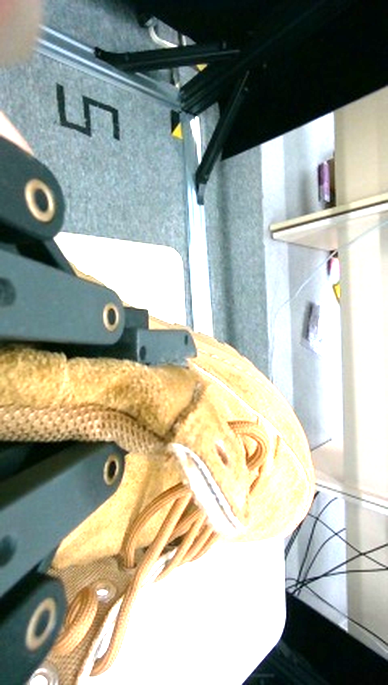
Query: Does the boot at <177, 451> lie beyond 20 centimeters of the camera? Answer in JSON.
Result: {"estimate": false}
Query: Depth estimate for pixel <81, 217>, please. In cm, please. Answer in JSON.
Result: {"estimate_cm": 104.9}
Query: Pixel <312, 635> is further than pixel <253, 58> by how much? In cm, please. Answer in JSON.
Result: {"estimate_cm": 17.0}
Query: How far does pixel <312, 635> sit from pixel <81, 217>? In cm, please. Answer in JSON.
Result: {"estimate_cm": 160.6}
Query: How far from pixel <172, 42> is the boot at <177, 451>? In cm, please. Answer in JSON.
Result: {"estimate_cm": 161.7}
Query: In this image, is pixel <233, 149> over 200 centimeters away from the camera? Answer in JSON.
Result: {"estimate": false}
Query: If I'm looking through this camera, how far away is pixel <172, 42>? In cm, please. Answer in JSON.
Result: {"estimate_cm": 125.4}
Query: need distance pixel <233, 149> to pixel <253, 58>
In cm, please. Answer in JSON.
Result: {"estimate_cm": 26.3}
